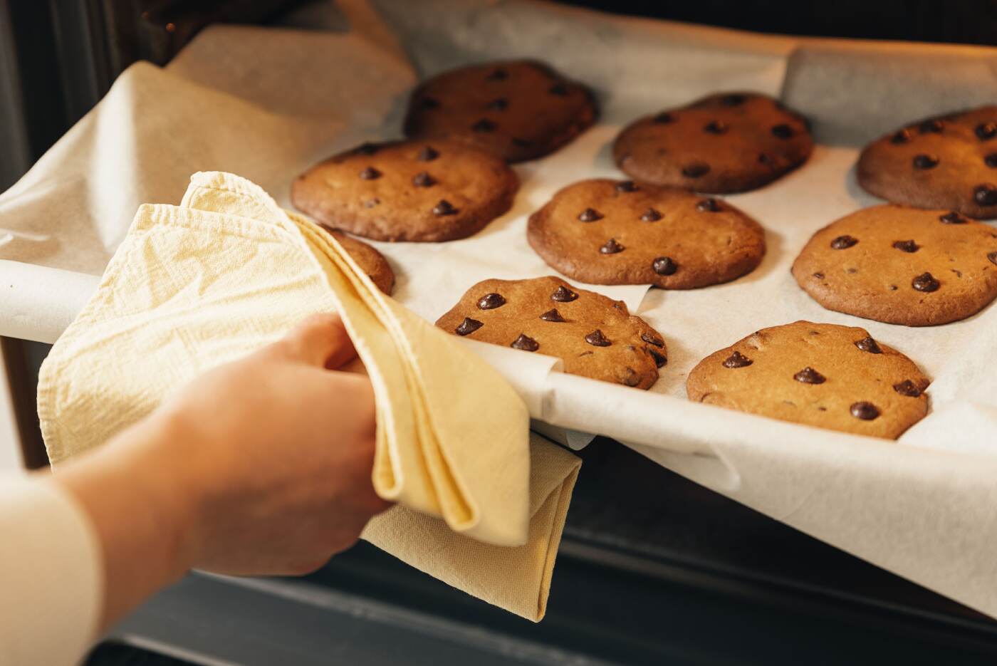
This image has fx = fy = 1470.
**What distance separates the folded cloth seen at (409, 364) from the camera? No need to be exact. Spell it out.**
Eighteen inches

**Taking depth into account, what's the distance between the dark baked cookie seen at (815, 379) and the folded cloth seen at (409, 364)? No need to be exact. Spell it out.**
Seven inches

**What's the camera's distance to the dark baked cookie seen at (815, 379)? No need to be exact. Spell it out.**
Twenty-two inches

